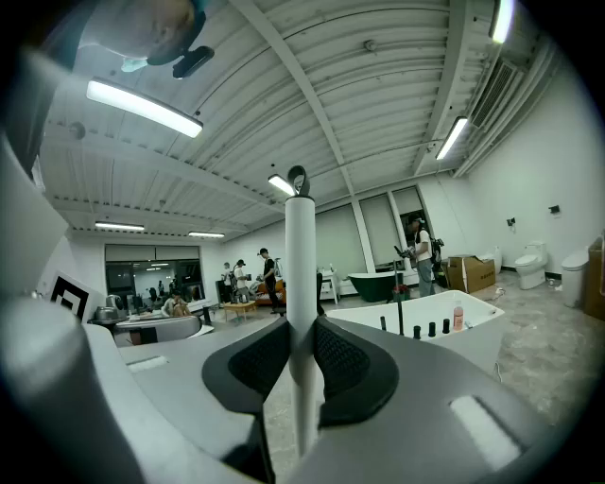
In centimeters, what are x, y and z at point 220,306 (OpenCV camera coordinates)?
(-288.2, 217.3, 438.0)

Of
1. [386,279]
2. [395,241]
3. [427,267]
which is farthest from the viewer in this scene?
[395,241]

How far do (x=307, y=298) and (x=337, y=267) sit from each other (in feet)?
12.71

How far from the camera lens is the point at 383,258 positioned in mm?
3317

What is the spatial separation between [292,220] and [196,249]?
613.8cm

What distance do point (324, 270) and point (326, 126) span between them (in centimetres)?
329.4

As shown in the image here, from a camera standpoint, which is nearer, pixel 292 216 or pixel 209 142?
pixel 292 216

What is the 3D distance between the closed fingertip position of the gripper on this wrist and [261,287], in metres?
4.76

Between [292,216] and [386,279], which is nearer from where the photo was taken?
[292,216]

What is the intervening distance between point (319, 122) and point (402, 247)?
125.19 inches

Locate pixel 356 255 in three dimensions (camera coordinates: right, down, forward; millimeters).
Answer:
(1411, 283, 3585)

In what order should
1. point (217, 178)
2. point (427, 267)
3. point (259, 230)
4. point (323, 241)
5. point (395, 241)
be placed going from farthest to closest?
point (259, 230)
point (323, 241)
point (395, 241)
point (217, 178)
point (427, 267)

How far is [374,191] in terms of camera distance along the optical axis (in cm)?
338.3

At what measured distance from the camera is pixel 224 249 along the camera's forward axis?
18.557ft

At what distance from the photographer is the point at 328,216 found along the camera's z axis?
3.97m

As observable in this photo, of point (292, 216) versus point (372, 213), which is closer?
point (292, 216)

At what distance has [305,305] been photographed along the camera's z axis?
0.09 m

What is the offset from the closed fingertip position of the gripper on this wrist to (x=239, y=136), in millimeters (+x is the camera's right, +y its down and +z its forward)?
(-782, -1408, 1337)

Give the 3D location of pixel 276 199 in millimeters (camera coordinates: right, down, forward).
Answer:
(-658, -1125, 3437)

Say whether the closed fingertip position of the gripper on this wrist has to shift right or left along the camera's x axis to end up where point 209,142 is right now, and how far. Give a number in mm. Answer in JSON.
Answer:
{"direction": "left", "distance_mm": 1163}

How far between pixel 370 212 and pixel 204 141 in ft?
12.18

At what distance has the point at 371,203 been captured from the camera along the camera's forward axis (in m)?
3.49

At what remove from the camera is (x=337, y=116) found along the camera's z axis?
1.41 meters

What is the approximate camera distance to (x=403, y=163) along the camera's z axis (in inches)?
98.90

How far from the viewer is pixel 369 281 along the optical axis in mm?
2734

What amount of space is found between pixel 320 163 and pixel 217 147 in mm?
1676

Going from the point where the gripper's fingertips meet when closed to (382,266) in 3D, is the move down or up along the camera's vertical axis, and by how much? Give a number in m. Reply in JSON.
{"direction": "down", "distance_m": 0.482}
